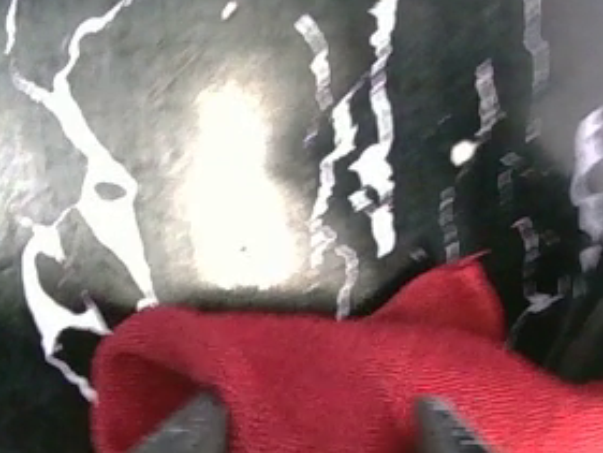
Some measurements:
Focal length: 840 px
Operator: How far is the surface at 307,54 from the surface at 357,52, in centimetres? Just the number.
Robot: 1.4
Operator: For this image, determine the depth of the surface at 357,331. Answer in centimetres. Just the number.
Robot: 17.1
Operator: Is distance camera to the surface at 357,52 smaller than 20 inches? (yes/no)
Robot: Yes
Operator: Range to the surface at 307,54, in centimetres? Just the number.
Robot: 18.5
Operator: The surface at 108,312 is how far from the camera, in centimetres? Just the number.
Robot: 16.4
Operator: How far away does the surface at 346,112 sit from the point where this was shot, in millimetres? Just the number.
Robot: 193
